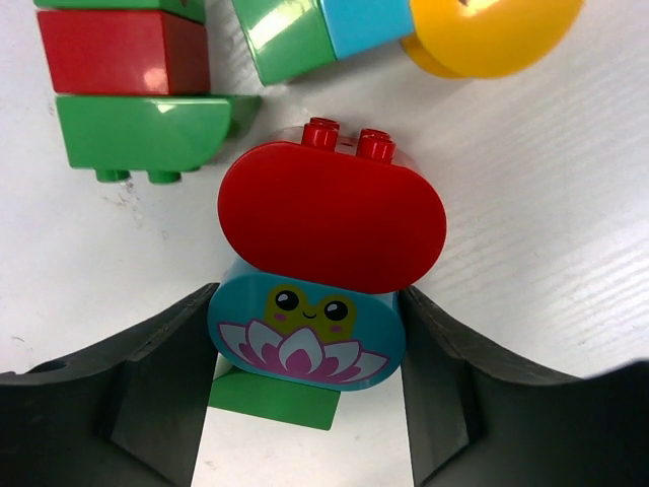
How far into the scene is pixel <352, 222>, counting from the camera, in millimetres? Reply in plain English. In this image, the depth of pixel <352, 222> is roughly 106mm.
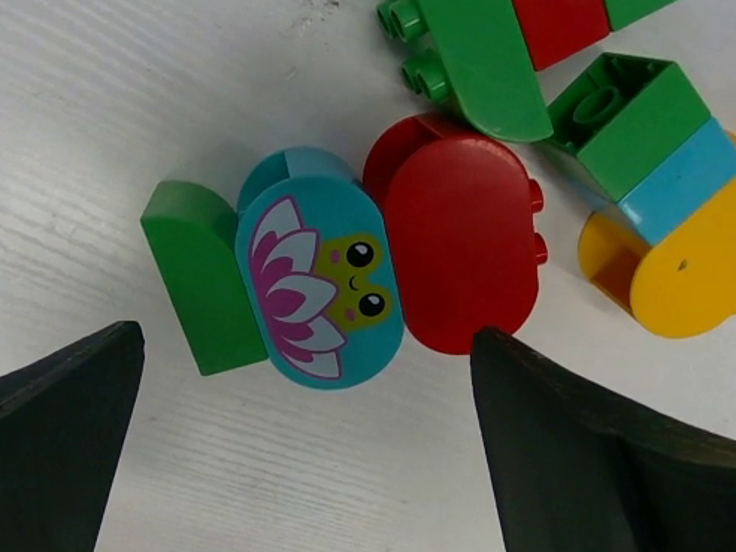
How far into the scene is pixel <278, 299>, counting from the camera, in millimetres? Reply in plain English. In this image, the depth of pixel <278, 299> is roughly 148mm.
